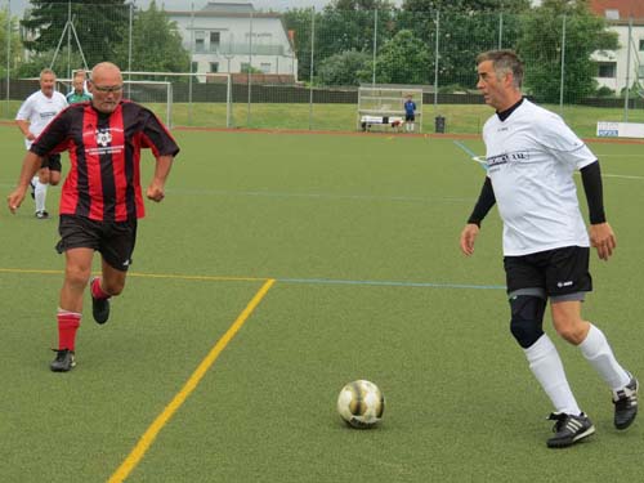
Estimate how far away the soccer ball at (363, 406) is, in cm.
626.2
